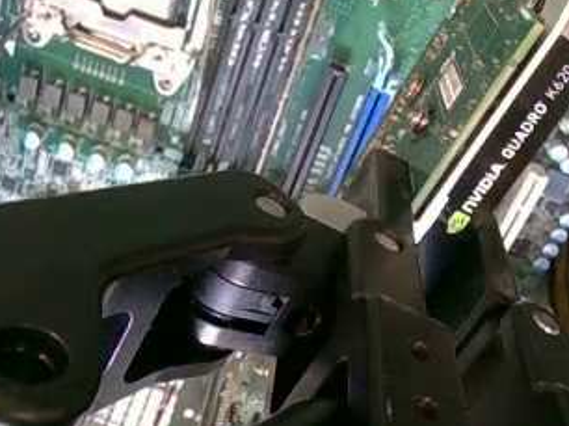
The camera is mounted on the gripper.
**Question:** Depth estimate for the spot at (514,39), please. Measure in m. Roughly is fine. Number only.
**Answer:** 0.12

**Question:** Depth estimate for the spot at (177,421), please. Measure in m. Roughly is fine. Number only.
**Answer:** 0.32

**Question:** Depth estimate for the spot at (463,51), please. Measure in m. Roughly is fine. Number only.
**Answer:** 0.14

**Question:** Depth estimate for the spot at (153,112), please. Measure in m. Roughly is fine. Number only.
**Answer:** 0.34

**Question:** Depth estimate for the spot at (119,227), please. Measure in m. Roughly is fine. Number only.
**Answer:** 0.09

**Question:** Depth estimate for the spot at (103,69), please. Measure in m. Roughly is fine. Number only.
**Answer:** 0.33

